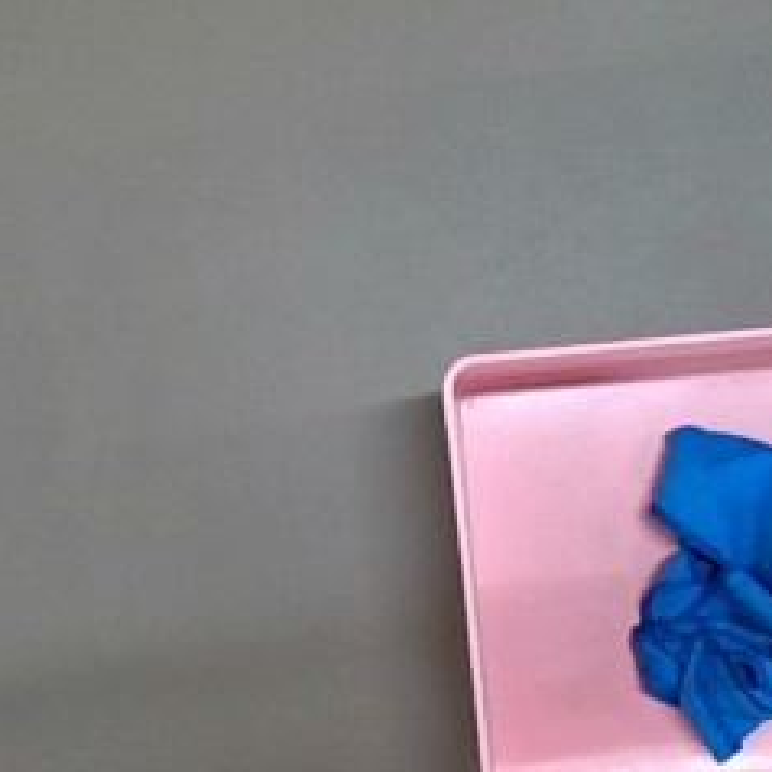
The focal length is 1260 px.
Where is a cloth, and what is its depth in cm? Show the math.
Location: (741, 595)
Edges: (722, 761), (769, 447)
Size in pixels = √((769 - 722)² + (761 - 447)²) = 317 px
Actual size ≈ 15.9 cm
Depth = focal length × actual size / size in pixels = 1260 × 15.9 / 317 = 63.2 cm
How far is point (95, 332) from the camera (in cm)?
62.7
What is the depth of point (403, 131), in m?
0.615
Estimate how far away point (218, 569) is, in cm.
64.1
